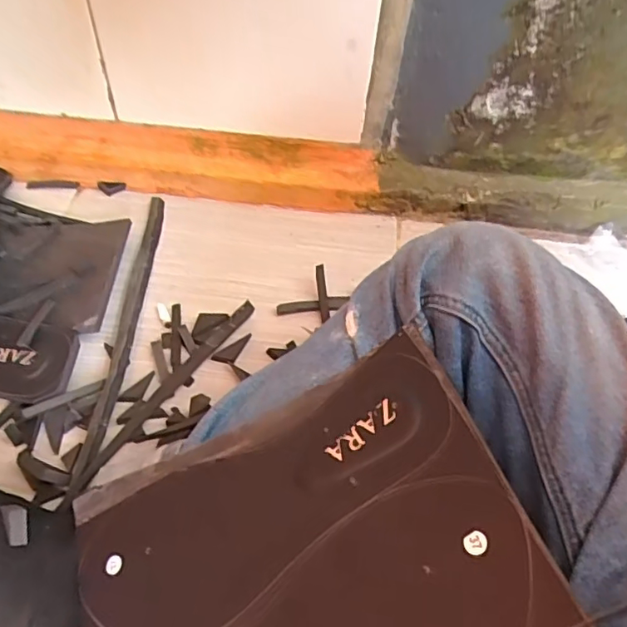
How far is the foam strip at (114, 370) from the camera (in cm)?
55.7
